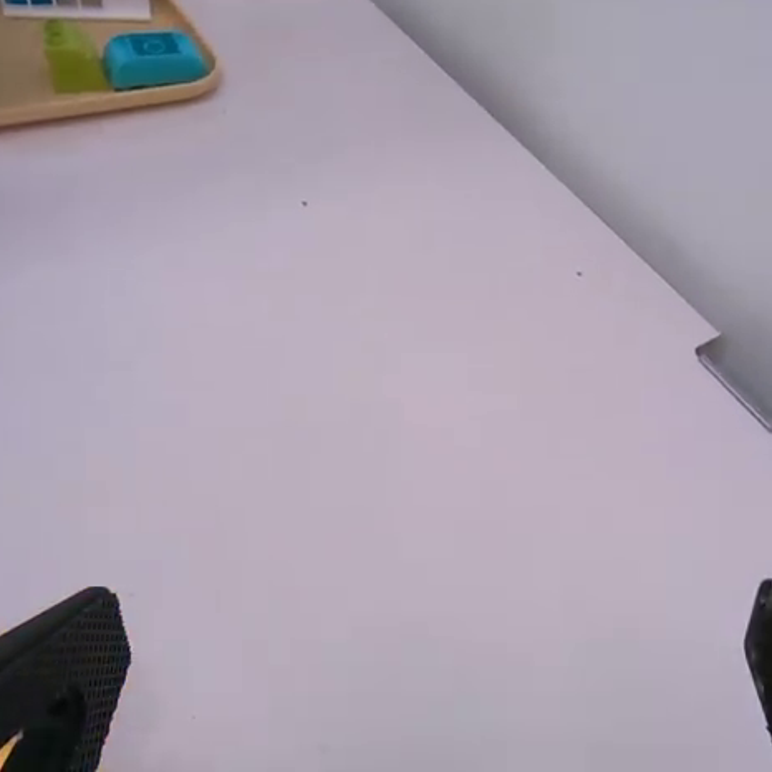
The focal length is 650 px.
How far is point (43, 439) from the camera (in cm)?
27.7
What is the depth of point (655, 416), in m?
0.35
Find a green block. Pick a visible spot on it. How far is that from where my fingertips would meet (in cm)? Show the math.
Where the fingertips would meet: pixel (434, 620), depth: about 9.5 cm
Green block: pixel (73, 57), depth: about 40.3 cm
Ahead = object depth - fingertip depth = 40.3 - 9.5 = 30.8 cm
Right of the fingertips: about -22.4 cm
Down from the fingertips: about -23.8 cm
Total distance = sqrt(ahead^2 + right^2 + down^2) = sqrt(30.8^2 + (-22.4)^2 + (-23.8)^2) = 44.9 cm
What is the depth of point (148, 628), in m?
0.24
